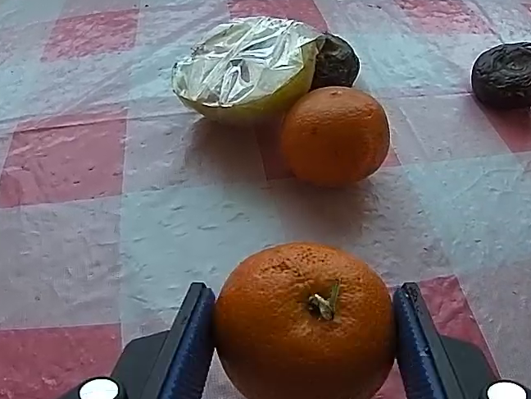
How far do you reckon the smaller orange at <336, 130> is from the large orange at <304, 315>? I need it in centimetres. 8.8
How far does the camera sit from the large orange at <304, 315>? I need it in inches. 4.1
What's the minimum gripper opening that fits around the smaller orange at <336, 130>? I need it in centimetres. 4.0
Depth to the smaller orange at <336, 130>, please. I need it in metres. 0.178
